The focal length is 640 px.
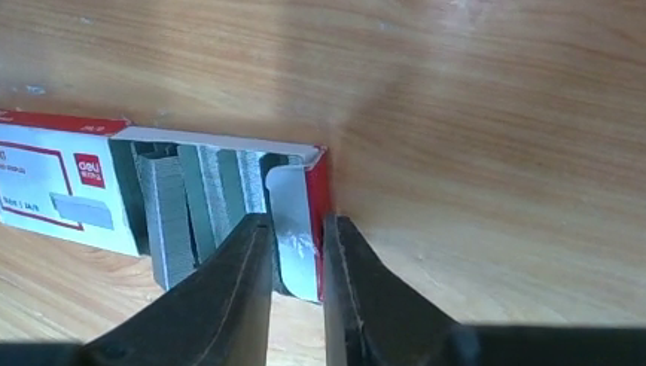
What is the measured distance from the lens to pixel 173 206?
164 mm

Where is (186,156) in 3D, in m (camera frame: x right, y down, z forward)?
(-0.034, -0.007, 0.158)

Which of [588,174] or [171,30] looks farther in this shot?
[171,30]

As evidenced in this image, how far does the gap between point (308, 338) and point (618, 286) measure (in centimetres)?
8.5

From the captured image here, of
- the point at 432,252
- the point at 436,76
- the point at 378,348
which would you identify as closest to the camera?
the point at 378,348

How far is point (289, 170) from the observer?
5.63 inches

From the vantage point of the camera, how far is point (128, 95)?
172mm

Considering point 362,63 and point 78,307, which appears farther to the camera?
point 78,307

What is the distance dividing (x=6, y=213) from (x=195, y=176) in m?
0.085

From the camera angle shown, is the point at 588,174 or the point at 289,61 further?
the point at 289,61

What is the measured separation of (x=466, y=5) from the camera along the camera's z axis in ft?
0.386

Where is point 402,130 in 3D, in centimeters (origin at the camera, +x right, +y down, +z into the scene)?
(1.7, -1.1, 13.6)

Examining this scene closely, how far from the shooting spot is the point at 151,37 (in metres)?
0.158

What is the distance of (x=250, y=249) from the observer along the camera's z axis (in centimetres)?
11.7

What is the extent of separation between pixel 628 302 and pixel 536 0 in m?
0.063

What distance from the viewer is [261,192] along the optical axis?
0.153m

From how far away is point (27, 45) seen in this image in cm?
18.3

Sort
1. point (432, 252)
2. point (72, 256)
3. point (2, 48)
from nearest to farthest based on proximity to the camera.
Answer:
point (432, 252), point (2, 48), point (72, 256)

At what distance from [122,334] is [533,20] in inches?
3.37

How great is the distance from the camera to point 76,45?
173 millimetres

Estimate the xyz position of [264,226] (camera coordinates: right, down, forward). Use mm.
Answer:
(-12, 9, 133)

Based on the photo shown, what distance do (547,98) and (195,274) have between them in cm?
7.1

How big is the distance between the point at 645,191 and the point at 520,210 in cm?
2.3
